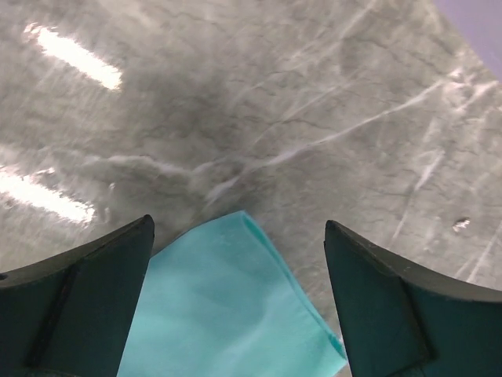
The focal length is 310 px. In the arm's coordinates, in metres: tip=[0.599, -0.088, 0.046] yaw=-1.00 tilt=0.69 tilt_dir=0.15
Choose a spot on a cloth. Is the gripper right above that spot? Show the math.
Cloth: pixel (223, 310)
Spot straight below the gripper: (224, 209)
Error right in the image ~ -0.001 m
Error up in the image ~ -0.068 m
Image right, in the arm's axes = (cos(yaw), sin(yaw)) = (cos(-1.00), sin(-1.00)) = (0.540, -0.841)
Image up, in the arm's axes = (-sin(yaw), cos(yaw)) = (0.841, 0.540)
Move = error right * image right + error up * image up = -0.001 * (0.540, -0.841) + (-0.068) * (0.841, 0.540) = (-0.058, -0.036) m
New position = tip + move = (0.599, -0.088) + (-0.058, -0.036) = (0.541, -0.124) m
Length of the move = sqrt((-0.058)**2 + (-0.036)**2) = 0.068 m
Lined up (within 0.02 m)? 0.068 >= 0.02, so no
